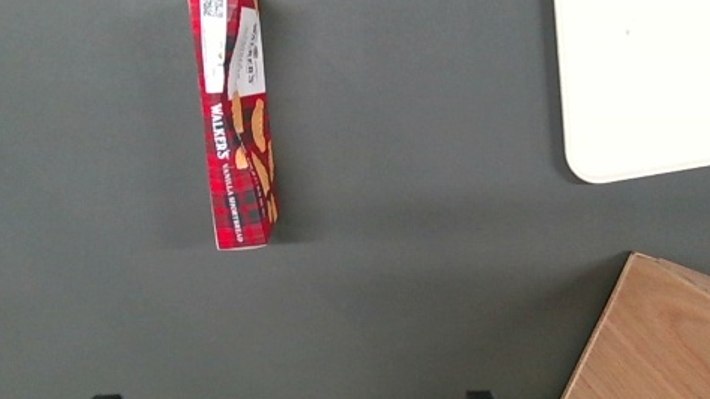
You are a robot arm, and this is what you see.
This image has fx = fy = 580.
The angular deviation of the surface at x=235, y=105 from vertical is 8°.
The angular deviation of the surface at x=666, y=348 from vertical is 0°.
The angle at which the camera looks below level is 77°.
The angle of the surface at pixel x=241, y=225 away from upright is 82°.
